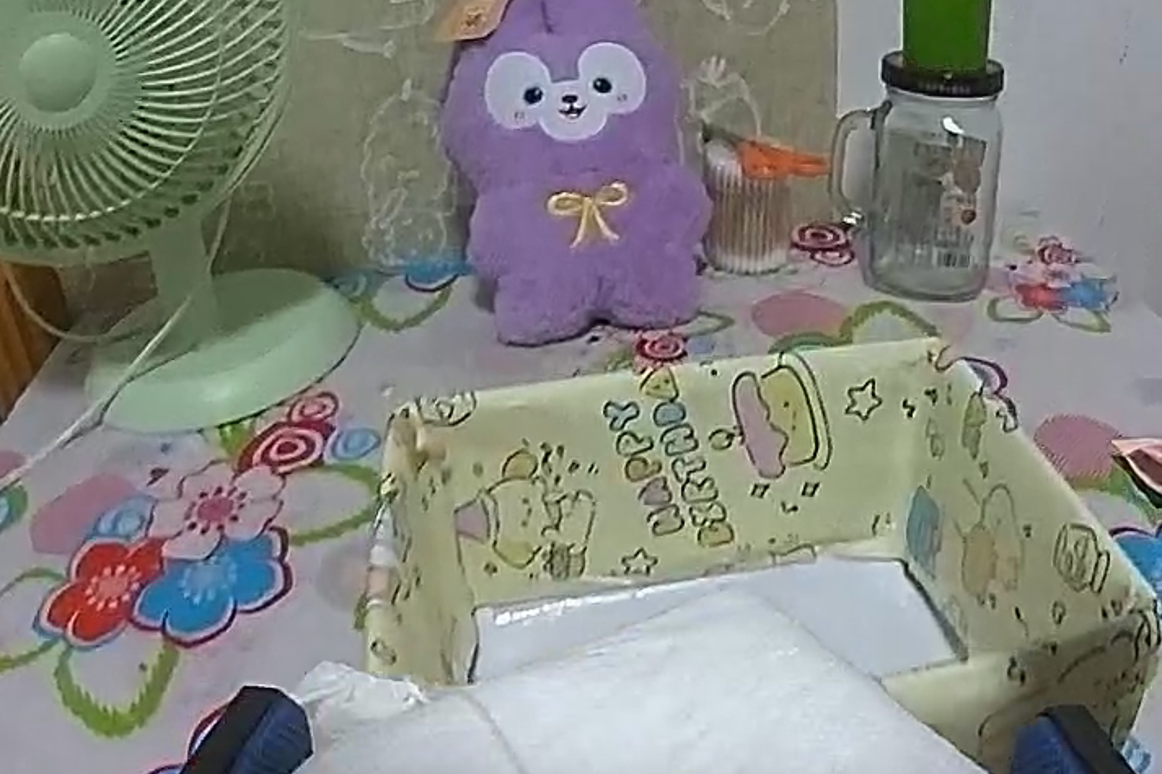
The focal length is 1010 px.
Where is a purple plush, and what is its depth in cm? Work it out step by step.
Position in the image: (558, 109)
Opposite edges: (466, 180), (678, 134)
Span in pixels = sqrt((678 - 466)^2 + (180 - 134)^2) = 217 px
Physical span ≈ 12.2 cm
Depth = focal length * physical span / span in pixels = 1010 * 12.2 / 217 = 56.8 cm
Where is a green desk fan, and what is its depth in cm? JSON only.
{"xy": [77, 7], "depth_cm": 34.4}
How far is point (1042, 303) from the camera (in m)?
0.577
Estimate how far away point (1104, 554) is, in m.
0.246
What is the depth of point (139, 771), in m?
0.310
